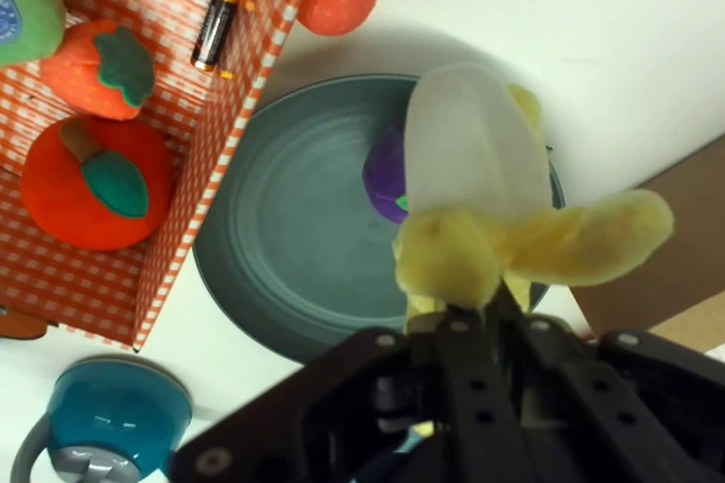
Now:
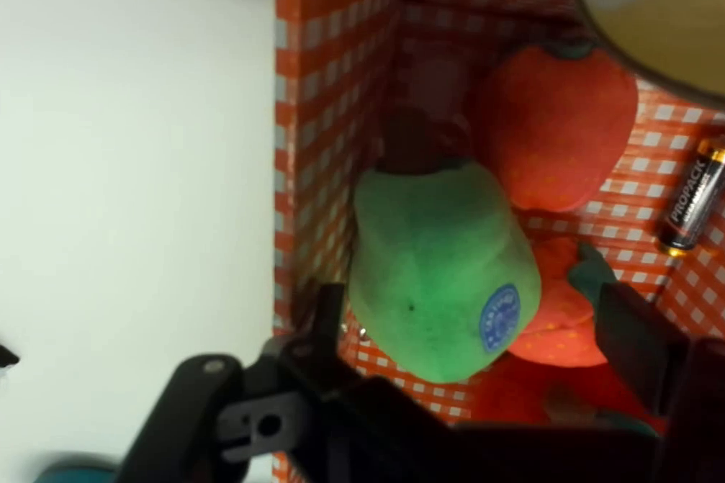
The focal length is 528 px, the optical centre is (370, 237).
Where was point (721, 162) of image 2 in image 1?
[223, 0]
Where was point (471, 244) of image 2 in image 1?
out of view
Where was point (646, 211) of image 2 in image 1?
[190, 32]
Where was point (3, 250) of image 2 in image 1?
out of view
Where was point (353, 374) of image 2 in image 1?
on the gripper
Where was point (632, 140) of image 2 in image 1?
out of view
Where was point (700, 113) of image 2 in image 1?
out of view
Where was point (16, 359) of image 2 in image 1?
out of view
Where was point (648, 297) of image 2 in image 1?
[198, 110]
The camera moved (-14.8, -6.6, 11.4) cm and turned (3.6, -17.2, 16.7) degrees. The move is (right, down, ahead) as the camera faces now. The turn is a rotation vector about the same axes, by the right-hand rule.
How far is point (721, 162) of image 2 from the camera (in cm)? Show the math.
In image 1: (223, 0)
Lens distortion: small
With the camera's turn undone = (223, 0) rotated by (-3.6, 17.2, -16.7) degrees = (332, 76)
Disparity in x = 332 − 721 = -389 px
Pixels from centre = 332 − 370 = -38 px
Depth = (focal length × move right − pixels from centre × move ahead) / disparity = (528 × (-14.8) − (-38) × 11.4) / (-389) = (-7814.4 − (-433.2)) / (-389) = -7381.2 / (-389) = 19.0 cm
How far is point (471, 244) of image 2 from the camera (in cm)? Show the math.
In image 1: out of view, so can't triangulate
Depth ≈ 14.7 cm
